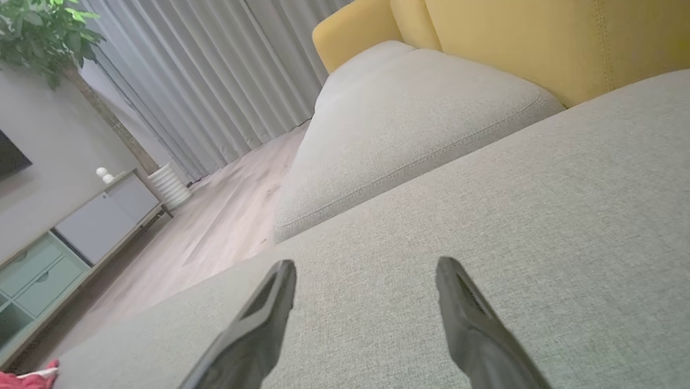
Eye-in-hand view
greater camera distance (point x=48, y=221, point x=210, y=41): point x=210, y=41
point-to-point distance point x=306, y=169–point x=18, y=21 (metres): 3.26
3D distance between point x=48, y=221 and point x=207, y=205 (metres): 1.02
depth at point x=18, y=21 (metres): 2.71
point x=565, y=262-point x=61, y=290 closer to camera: point x=565, y=262
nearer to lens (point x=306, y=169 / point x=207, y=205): point x=306, y=169
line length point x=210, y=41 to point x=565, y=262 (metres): 3.92
